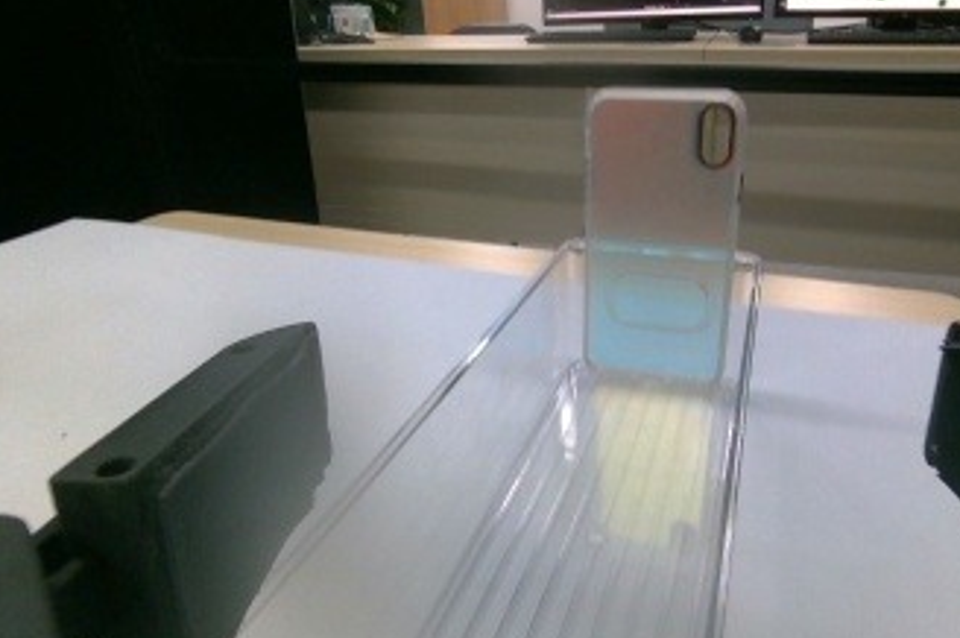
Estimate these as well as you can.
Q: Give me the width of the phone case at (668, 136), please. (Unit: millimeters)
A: 73 mm.
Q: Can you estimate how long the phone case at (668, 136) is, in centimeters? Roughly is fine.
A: 14 cm.
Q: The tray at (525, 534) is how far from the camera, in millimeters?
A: 248 mm.
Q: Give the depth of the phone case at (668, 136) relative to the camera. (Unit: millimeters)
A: 292 mm.
